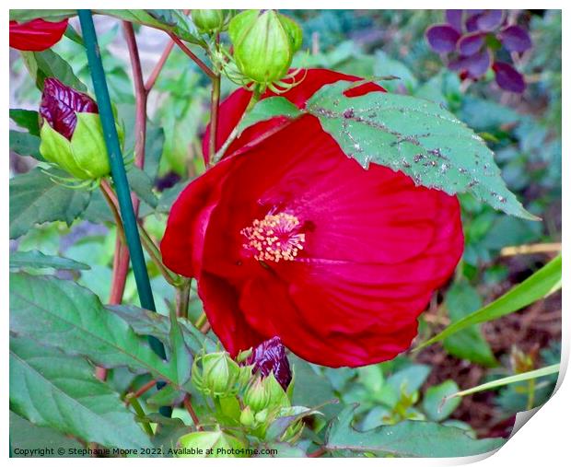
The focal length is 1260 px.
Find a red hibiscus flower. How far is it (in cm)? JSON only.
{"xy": [310, 241], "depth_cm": 95.1}
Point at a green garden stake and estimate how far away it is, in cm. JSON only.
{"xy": [119, 176], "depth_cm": 84.8}
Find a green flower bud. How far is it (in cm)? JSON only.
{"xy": [73, 132], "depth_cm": 83.9}
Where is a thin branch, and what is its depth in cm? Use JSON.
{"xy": [137, 97], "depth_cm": 94.5}
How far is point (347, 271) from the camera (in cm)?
93.4
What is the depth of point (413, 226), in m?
0.916
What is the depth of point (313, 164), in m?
0.923
